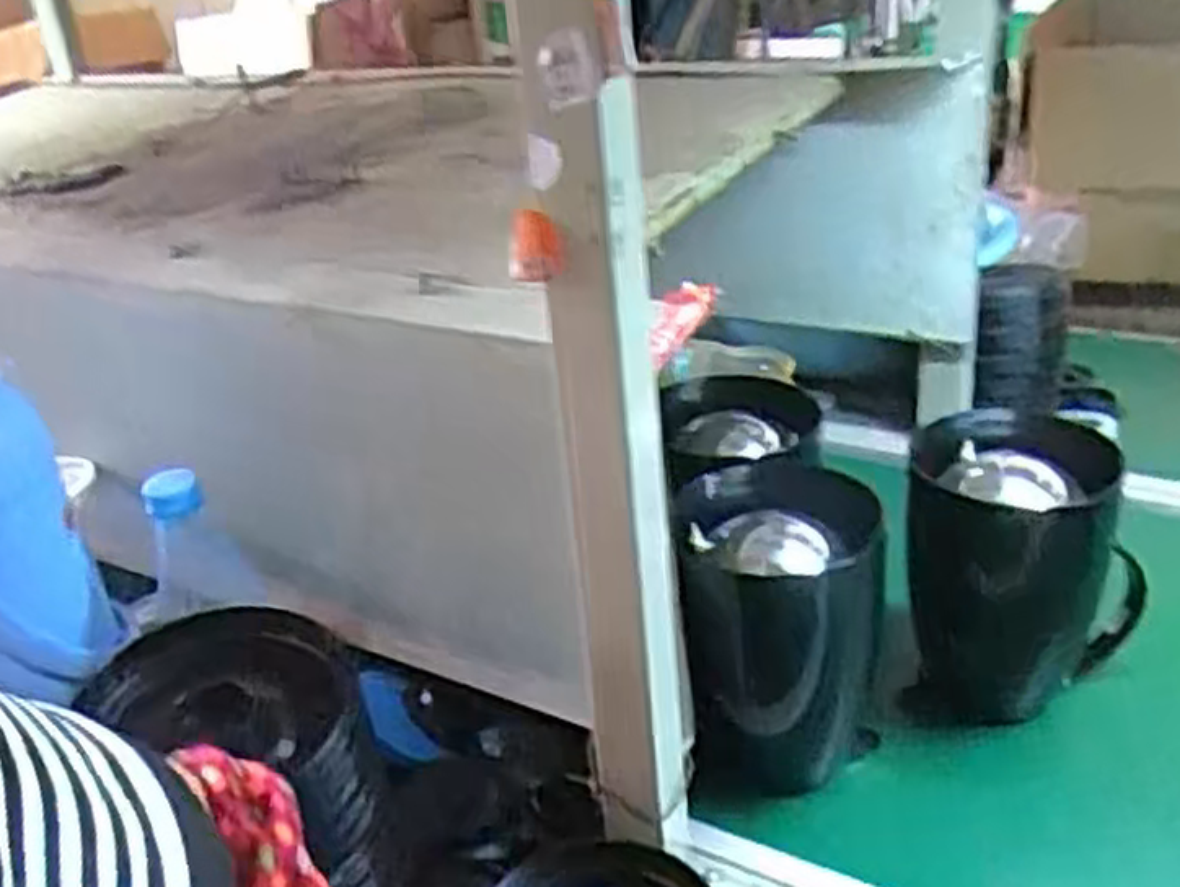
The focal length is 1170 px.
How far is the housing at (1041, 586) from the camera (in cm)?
80.0
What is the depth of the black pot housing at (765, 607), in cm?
73.6
